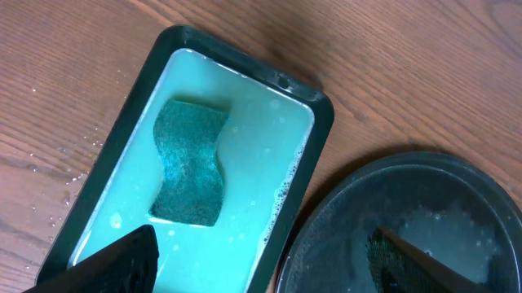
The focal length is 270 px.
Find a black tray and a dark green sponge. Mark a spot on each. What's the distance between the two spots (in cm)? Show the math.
Black tray: pixel (180, 37), depth ≈ 26.2 cm
Dark green sponge: pixel (189, 123), depth ≈ 25.6 cm
Offset in the image plane ≈ 8.7 cm
Depth offset = 26.2 - 25.6 = 0.6 cm
Total distance = √(offset in the image plane² + depth offset²) = √(8.7² + 0.6²) = 8.7 cm
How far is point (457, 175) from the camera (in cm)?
33.6
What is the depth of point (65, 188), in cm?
25.3
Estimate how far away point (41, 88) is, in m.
0.253
